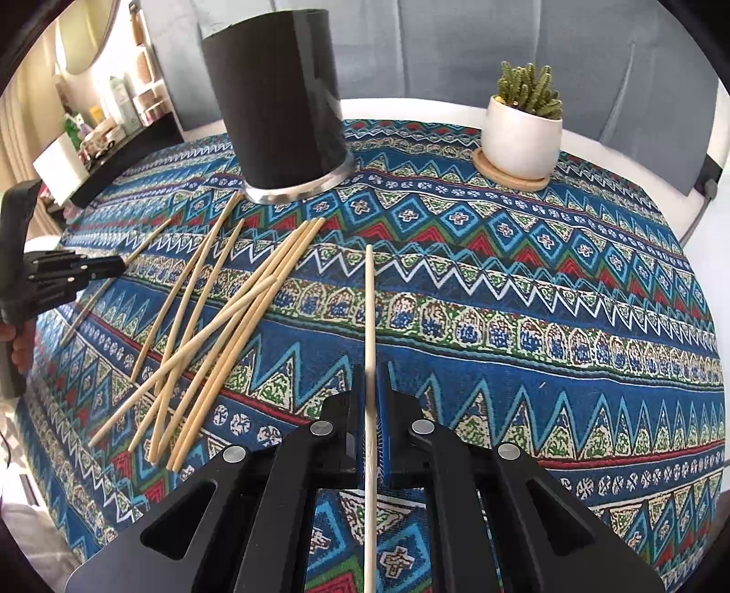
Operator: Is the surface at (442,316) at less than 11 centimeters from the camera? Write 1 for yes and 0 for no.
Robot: 0
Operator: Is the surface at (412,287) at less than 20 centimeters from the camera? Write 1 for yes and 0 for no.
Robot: 1
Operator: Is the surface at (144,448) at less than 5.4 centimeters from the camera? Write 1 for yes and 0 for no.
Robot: 0
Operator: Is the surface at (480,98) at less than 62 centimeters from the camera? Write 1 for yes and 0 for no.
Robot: 1
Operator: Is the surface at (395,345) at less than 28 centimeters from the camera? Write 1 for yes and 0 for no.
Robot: 1
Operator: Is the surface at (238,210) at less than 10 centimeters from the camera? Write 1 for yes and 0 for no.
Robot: 0
